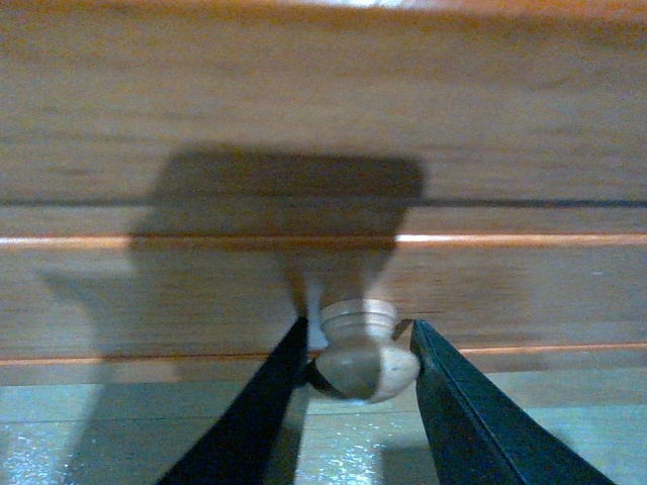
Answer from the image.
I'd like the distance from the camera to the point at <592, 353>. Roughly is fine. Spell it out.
twelve centimetres
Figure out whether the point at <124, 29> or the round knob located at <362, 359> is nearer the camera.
the point at <124, 29>
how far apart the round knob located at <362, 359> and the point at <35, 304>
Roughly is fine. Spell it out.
seven centimetres
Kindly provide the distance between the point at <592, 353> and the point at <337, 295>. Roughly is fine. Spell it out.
nine centimetres
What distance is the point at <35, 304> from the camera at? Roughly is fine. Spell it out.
nine centimetres
